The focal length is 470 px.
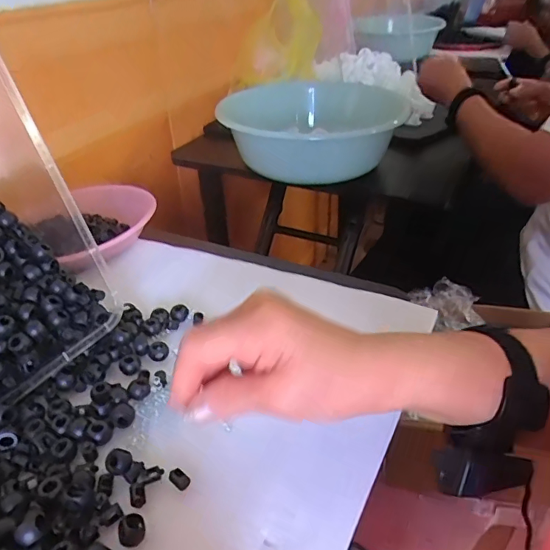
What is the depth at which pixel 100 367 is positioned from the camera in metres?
0.399

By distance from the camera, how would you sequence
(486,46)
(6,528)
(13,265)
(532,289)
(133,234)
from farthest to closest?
(486,46), (532,289), (133,234), (13,265), (6,528)

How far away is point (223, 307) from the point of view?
1.775 ft

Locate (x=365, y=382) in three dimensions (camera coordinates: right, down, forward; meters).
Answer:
(0.050, 0.059, 0.259)

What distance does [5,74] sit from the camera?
35.2 centimetres

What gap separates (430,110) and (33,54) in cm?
75.3

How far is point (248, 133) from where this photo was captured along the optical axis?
0.671 m

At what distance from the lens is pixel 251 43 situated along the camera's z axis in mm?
885

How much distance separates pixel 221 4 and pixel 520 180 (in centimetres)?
61.5

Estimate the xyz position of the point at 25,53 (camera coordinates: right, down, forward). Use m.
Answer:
(-0.378, -0.335, 0.715)

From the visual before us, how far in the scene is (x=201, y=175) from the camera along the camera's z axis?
852mm

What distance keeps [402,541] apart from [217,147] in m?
0.708

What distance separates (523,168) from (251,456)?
0.528 m

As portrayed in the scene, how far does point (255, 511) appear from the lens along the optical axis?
0.991 ft

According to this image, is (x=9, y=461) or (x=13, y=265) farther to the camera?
(x=13, y=265)

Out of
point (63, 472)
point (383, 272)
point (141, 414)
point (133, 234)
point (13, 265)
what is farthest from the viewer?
point (383, 272)

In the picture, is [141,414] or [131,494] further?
[141,414]

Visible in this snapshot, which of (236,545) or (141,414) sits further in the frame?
(141,414)

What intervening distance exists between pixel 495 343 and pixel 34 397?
35.2 centimetres

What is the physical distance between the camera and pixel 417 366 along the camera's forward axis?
0.281 m

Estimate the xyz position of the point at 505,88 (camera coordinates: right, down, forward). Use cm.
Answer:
(47.4, -38.5, 97.2)

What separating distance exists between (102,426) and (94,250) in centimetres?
15.4

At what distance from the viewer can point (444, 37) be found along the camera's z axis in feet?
5.736
